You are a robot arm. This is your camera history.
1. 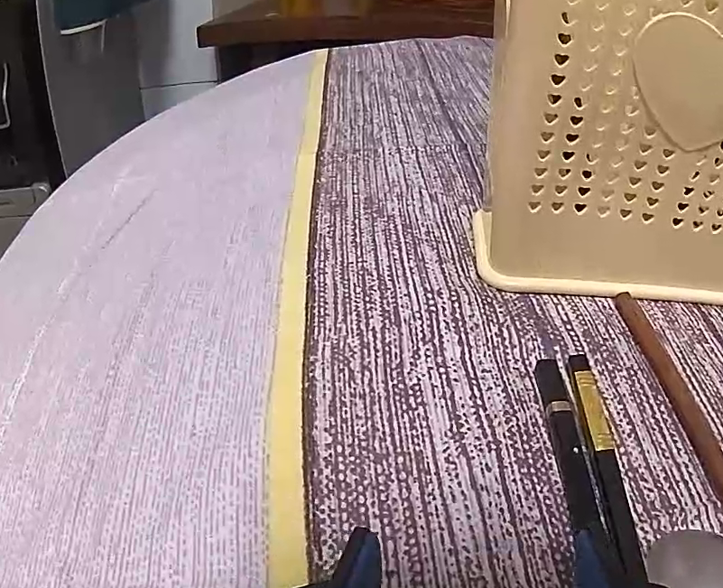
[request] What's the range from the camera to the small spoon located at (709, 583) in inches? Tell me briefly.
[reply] Around 4.3 in.
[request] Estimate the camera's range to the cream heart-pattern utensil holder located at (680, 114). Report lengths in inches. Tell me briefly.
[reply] I'd estimate 6.2 in.
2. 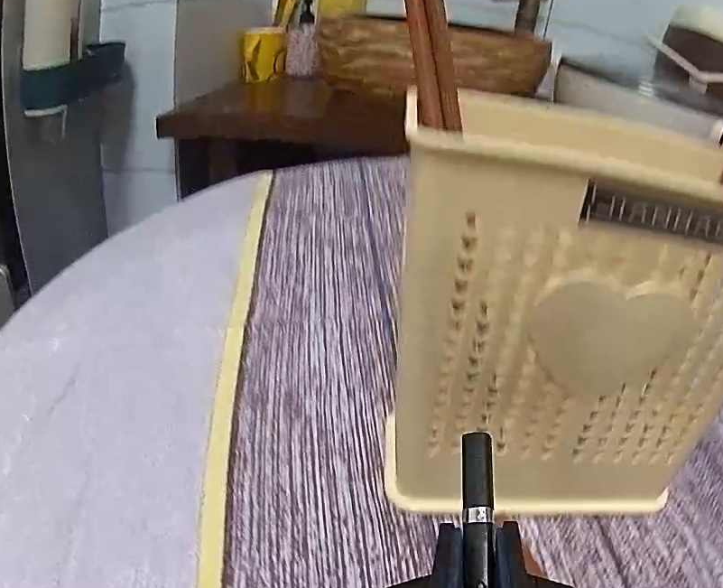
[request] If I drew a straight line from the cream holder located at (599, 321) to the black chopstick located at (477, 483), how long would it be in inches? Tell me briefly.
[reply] That's roughly 2.8 in.
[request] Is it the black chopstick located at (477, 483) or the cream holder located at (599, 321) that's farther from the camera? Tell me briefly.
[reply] the cream holder
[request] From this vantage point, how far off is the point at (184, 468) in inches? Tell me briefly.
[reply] The depth is 9.2 in.
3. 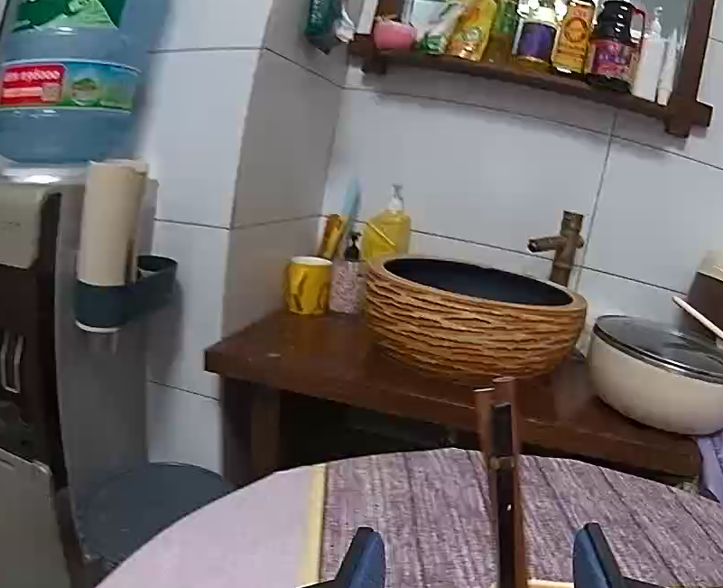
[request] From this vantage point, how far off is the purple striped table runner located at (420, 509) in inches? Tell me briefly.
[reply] It's roughly 19.0 in from the lens.
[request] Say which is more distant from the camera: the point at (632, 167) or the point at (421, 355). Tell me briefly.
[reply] It's the point at (632, 167).
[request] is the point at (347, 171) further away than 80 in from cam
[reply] no
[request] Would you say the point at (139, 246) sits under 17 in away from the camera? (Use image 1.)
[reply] yes
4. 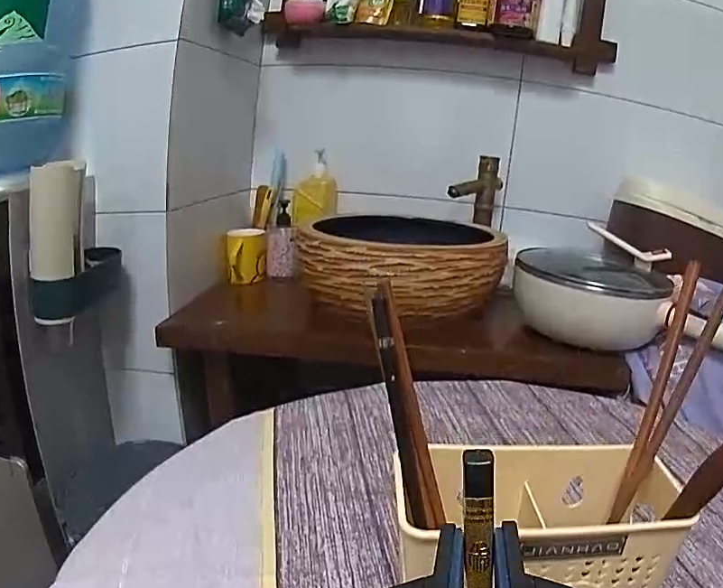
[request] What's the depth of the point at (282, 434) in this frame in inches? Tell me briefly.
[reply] Around 21.6 in.
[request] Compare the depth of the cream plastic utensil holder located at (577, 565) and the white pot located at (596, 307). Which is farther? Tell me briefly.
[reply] The white pot, by depth.
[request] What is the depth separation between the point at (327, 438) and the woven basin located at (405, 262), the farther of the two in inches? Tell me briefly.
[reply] Close to 11.6 in.
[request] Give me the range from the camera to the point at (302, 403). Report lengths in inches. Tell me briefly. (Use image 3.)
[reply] That's 36.8 in.
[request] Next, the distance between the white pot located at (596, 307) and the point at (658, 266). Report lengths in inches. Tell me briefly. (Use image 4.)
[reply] 10.2 in
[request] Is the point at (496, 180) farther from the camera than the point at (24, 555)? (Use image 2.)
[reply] no
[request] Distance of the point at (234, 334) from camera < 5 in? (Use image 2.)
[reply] no
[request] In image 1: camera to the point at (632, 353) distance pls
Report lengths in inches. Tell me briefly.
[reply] 7.2 in from the camera.
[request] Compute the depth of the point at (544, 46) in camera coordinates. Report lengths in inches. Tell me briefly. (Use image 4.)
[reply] It's about 40.8 in away.
